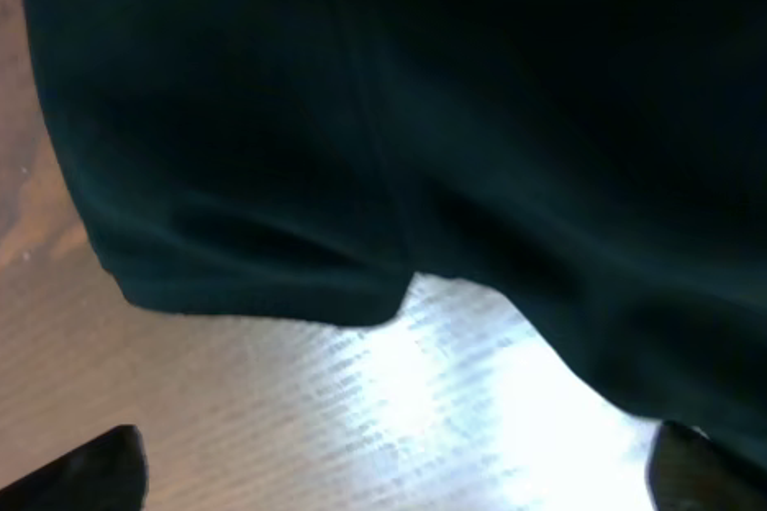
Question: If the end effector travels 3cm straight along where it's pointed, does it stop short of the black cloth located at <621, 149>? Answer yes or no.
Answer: yes

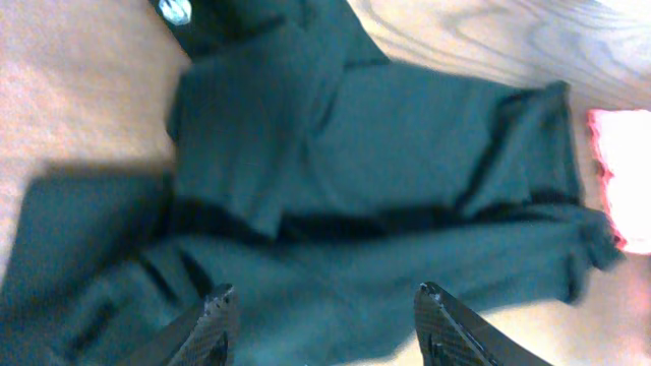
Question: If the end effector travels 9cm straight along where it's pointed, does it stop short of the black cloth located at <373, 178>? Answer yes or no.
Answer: yes

